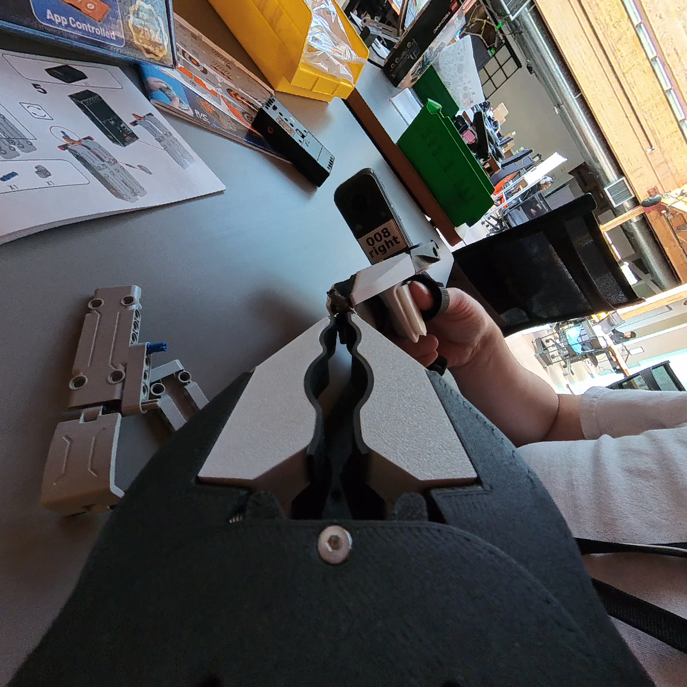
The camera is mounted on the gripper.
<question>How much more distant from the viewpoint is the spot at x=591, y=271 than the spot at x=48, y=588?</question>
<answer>By about 72.6 centimeters.</answer>
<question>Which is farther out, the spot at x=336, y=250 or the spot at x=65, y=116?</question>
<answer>My answer is the spot at x=336, y=250.</answer>
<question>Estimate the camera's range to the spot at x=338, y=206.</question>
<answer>27.1 centimeters from the camera.</answer>
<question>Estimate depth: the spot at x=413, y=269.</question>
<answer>I'd estimate 18.8 centimeters.</answer>
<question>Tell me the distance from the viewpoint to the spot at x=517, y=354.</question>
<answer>The spot at x=517, y=354 sits about 354.2 centimeters away.</answer>
